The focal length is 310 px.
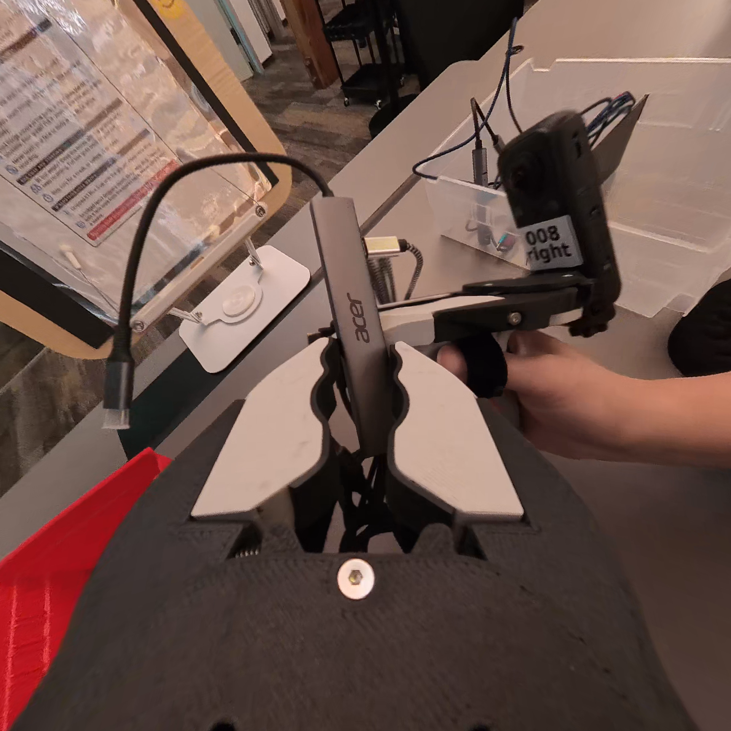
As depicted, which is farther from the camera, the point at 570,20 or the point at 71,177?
the point at 570,20

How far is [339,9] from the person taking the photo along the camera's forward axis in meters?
3.183

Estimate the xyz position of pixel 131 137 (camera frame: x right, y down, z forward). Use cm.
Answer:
(-22.8, -22.3, 29.9)

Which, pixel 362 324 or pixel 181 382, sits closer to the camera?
pixel 362 324

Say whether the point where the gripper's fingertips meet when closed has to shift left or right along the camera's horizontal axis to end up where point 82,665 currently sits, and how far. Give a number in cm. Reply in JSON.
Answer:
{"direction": "left", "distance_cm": 4.0}

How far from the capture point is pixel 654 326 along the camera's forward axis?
0.297 metres

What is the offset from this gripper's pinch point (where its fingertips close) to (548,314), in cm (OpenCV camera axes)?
(8.7, -1.5, 0.2)

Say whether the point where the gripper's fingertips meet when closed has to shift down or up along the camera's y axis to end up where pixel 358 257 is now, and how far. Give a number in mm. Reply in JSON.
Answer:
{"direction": "up", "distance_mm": 40}

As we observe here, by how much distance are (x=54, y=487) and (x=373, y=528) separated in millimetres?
528

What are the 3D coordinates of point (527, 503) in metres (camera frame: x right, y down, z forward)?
(0.034, 0.029, 0.065)

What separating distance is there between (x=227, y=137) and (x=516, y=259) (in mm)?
356

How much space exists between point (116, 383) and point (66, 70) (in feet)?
1.004

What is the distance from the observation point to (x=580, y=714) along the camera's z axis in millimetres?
38

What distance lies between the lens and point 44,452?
1706mm

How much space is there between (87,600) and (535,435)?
20.8 cm

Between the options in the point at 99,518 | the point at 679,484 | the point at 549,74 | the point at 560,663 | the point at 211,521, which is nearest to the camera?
the point at 560,663

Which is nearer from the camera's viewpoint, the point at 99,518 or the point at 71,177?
the point at 71,177

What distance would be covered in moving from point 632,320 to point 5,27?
0.595 metres

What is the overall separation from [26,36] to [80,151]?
76 mm

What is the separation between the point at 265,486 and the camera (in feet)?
0.225

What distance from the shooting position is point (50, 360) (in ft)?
6.997

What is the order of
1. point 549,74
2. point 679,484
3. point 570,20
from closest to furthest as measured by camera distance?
1. point 679,484
2. point 549,74
3. point 570,20

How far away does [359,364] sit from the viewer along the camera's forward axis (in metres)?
0.134

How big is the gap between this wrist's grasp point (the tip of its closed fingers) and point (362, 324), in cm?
1.2

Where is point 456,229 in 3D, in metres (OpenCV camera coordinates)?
(0.119, -0.180, 0.403)

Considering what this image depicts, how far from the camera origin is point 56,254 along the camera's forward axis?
0.989 ft

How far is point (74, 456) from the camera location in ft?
1.618
